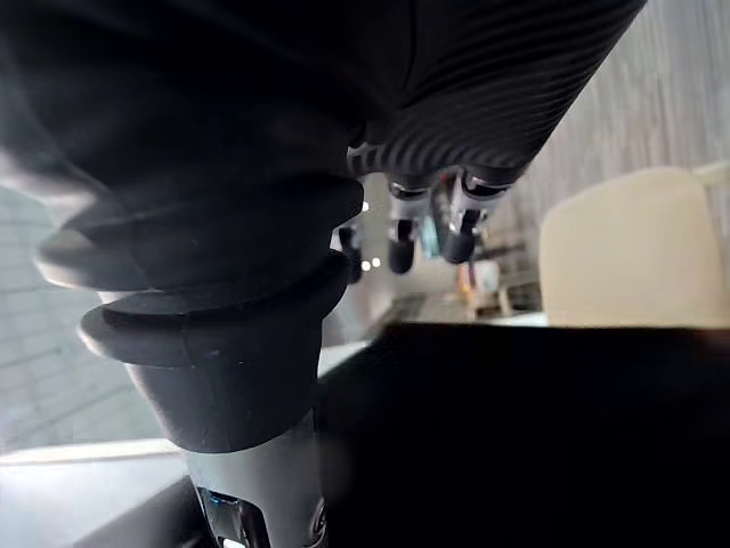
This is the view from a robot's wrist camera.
From where the picture was taken, the spot at pixel column 121, row 202 is about 46 mm away.
From where the picture was taken, the spot at pixel column 116, row 146 is about 41 mm away.
From where the picture was taken, the spot at pixel column 291, row 491 is about 86 mm away.
From where the picture was taken, the spot at pixel column 305, row 255 is about 63 mm away.
From where the picture was taken, the spot at pixel column 408, row 143 is about 79 mm away.
From where the picture was taken, the spot at pixel column 234, row 520 is about 81 mm away.
